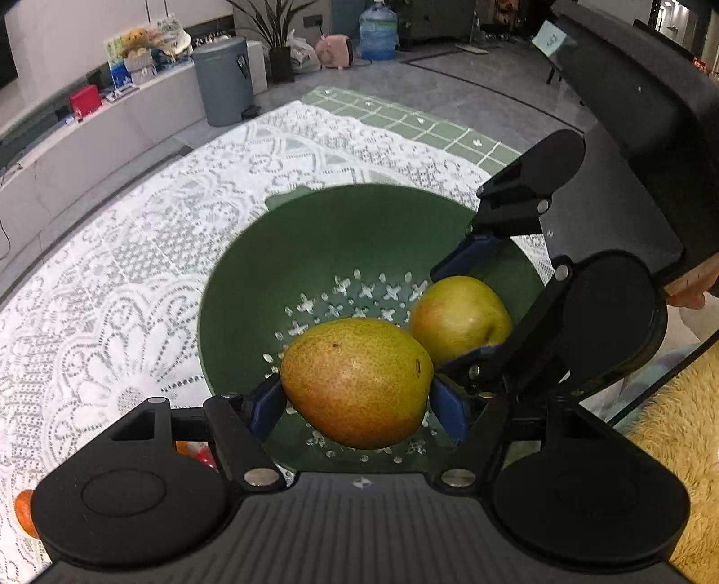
> From the camera's point of view, which is nearer: the spot at pixel 270,371 or the spot at pixel 515,73?
the spot at pixel 270,371
> From the camera's point of view, which is nearer: the spot at pixel 368,202 or the spot at pixel 214,135?
the spot at pixel 368,202
> From the camera's point of view, which is nearer: the dark green perforated plastic colander seen at 252,279 or the spot at pixel 73,288?
the dark green perforated plastic colander seen at 252,279
